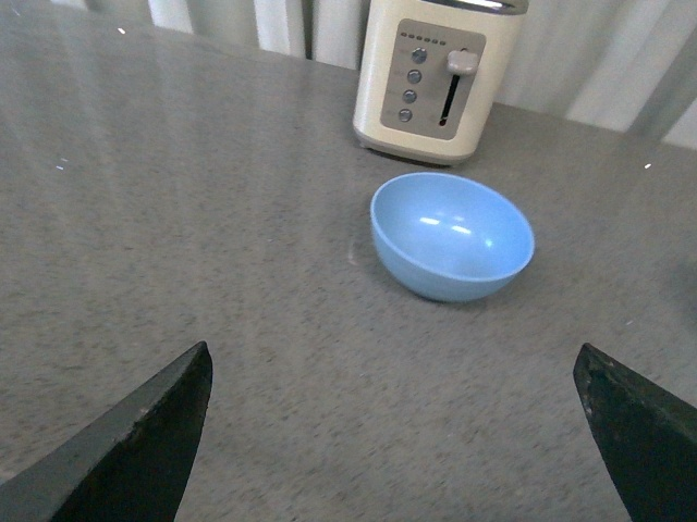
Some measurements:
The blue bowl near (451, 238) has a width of 13.1 cm.
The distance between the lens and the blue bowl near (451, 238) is 40.7 cm.
